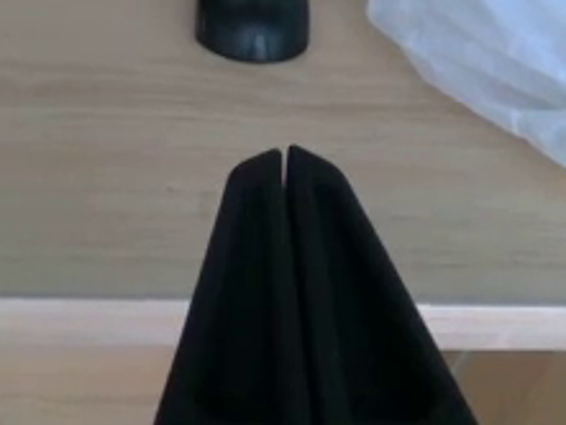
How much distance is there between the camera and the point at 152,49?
36.4 centimetres

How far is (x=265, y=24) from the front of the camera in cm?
36.4

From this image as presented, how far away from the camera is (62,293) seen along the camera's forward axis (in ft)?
0.75

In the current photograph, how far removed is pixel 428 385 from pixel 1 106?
266mm

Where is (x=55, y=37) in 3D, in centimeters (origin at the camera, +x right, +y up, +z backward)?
(-10.3, 7.8, -36.3)

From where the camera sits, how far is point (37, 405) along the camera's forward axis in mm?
1005

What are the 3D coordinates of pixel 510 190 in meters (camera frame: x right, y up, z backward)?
(0.081, 0.008, -0.303)

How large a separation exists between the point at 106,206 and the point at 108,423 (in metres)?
0.84

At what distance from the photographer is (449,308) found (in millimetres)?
251

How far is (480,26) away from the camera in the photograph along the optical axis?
337 millimetres

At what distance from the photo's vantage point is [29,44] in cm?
35.3

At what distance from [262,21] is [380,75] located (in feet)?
0.19

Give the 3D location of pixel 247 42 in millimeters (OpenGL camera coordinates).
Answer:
(-17, 74, -362)

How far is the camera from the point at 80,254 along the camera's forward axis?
0.24m

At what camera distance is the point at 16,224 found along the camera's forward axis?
0.25 meters

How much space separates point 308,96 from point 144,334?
147 mm
